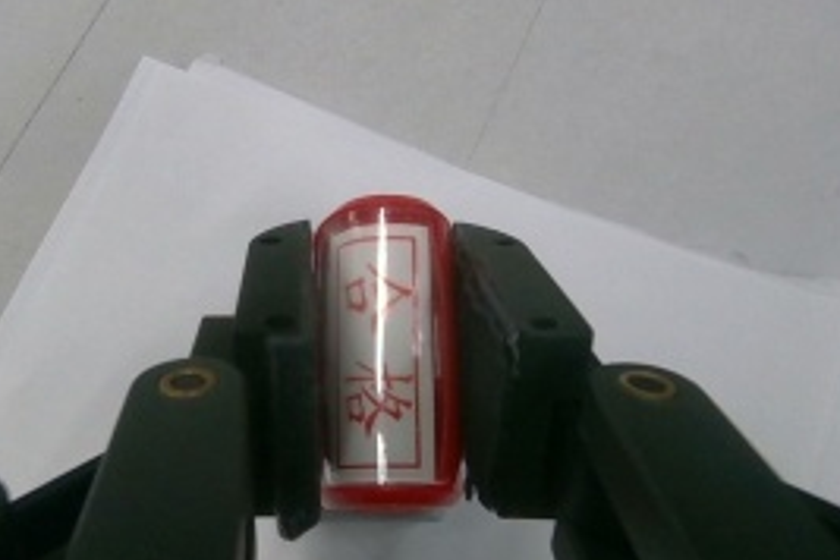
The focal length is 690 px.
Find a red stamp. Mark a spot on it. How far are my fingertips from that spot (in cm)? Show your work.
Where the fingertips would meet: at (363, 320), depth ≈ 10.8 cm
Red stamp: at (382, 363), depth ≈ 10.1 cm
Ahead = object depth - fingertip depth = 10.1 - 10.8 = -0.7 cm
Right of the fingertips ≈ 0.2 cm
Down from the fingertips ≈ 0.7 cm
Straight-line distance = √(ahead² + right² + down²) = √((-0.7)² + 0.2² + 0.7²) = 1.0 cm
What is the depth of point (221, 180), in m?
0.142
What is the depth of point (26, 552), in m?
0.070
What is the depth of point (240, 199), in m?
0.141
